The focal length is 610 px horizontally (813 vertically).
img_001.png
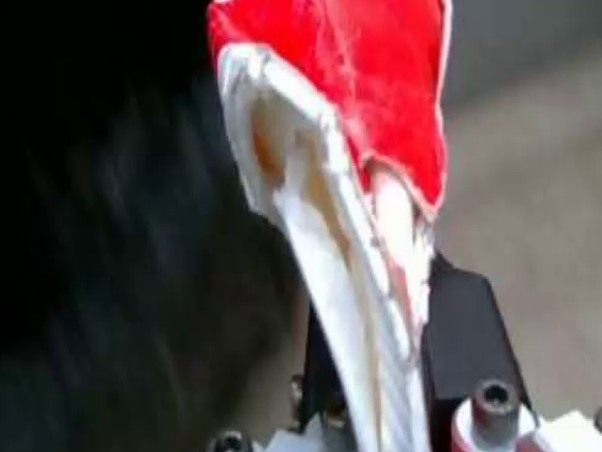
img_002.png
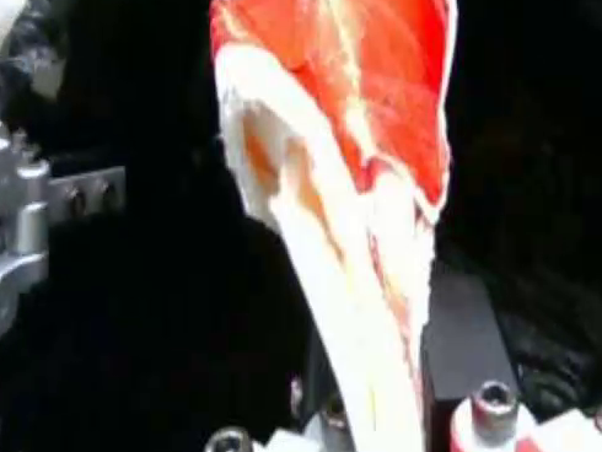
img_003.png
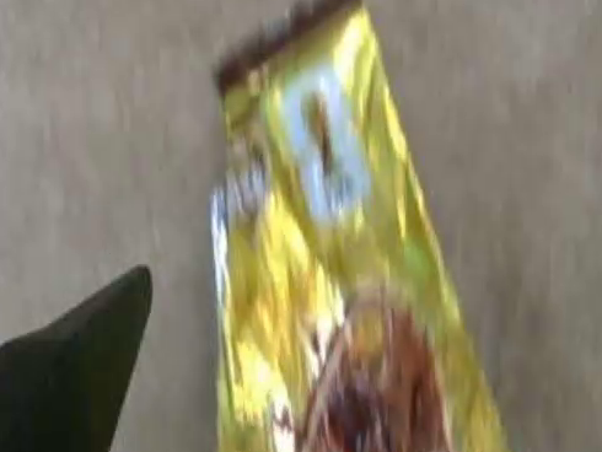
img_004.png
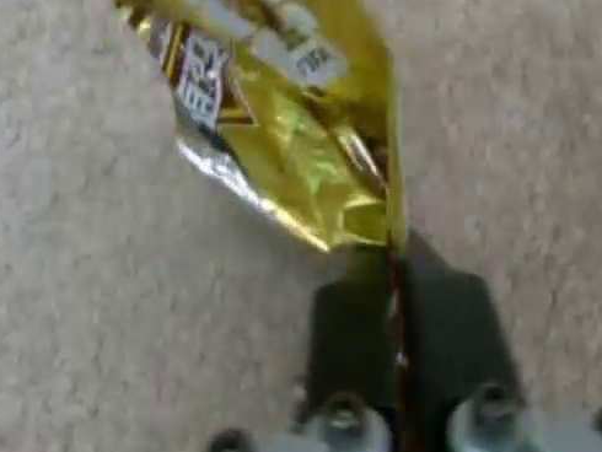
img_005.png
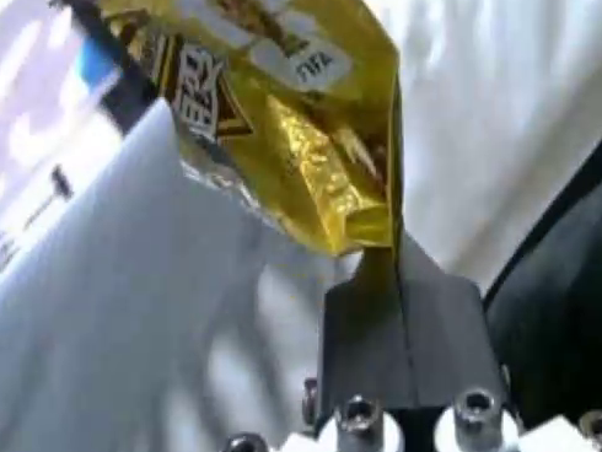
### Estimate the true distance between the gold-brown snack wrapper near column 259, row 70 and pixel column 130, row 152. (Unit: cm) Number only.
39.1

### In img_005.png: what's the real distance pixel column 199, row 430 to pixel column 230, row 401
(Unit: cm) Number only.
2.8

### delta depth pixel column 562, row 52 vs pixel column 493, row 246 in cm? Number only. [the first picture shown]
31.6

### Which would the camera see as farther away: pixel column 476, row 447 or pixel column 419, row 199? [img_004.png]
pixel column 419, row 199

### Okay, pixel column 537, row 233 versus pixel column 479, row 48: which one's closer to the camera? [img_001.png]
pixel column 537, row 233

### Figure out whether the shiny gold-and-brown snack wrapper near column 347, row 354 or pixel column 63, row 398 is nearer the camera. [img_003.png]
pixel column 63, row 398

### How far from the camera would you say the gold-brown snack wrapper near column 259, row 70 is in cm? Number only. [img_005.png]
12.0

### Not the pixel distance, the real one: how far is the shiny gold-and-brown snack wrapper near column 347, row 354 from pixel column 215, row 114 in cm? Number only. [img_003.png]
7.2

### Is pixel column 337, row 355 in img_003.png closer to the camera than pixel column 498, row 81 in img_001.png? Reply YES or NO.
YES

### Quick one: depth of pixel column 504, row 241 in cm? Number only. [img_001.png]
62.9

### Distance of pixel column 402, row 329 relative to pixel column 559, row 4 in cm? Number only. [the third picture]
10.9

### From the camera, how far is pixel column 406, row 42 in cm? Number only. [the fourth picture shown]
15.0

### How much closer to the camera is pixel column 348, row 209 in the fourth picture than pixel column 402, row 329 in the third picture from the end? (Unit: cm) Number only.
2.3

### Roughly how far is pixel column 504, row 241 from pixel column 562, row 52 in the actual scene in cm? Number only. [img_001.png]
43.3

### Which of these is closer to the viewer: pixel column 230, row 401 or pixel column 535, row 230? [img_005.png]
pixel column 230, row 401

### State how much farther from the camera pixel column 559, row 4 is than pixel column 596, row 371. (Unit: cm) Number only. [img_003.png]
3.3

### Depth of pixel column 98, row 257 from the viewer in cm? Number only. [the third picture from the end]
17.8

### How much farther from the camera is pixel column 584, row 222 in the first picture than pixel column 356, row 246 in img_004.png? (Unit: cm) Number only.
51.1

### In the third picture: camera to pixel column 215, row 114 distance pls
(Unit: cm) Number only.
19.0

